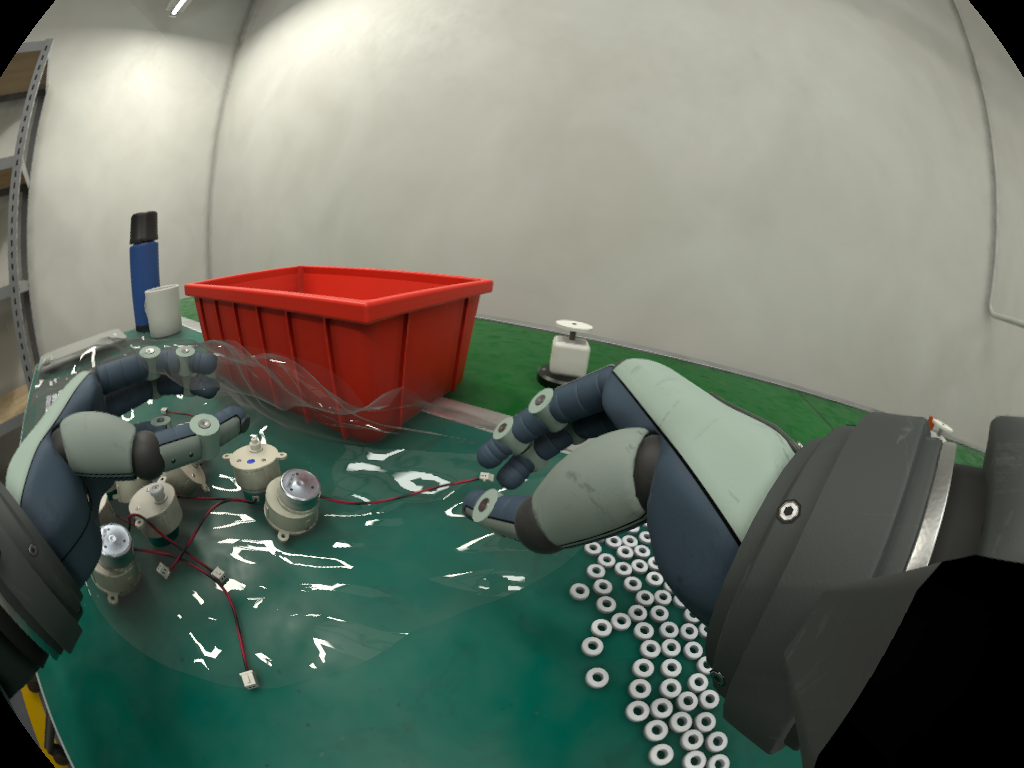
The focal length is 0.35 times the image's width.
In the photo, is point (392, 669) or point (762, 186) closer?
point (392, 669)

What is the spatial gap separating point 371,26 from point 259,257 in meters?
1.01

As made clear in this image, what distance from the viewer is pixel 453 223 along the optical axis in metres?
0.85

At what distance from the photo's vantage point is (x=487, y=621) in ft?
0.48

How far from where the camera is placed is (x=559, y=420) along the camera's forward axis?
0.14m

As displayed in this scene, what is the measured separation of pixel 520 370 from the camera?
491 mm

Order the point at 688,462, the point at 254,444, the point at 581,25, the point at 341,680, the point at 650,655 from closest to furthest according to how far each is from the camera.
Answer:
the point at 688,462, the point at 341,680, the point at 650,655, the point at 254,444, the point at 581,25

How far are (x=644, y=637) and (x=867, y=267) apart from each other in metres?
0.93

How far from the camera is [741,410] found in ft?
0.25

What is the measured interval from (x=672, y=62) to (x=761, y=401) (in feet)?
2.51

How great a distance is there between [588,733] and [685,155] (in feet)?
2.91

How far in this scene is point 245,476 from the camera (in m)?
0.17

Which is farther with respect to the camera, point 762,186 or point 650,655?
point 762,186

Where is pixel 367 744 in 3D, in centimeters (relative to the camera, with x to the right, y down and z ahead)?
(-5.4, 13.5, 7.8)

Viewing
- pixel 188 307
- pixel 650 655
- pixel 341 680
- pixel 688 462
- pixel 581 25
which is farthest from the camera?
pixel 188 307

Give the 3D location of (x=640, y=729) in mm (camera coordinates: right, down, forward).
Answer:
(53, 142, 92)

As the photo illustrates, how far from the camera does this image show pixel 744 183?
579 mm

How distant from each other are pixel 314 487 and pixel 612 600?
173 mm

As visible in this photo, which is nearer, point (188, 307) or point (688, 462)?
point (688, 462)

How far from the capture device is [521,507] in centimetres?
10.2

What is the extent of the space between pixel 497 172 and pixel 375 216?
1.312 feet

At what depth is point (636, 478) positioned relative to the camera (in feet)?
0.25

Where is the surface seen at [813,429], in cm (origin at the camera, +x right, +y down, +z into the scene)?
(44.7, 6.7, 39.9)
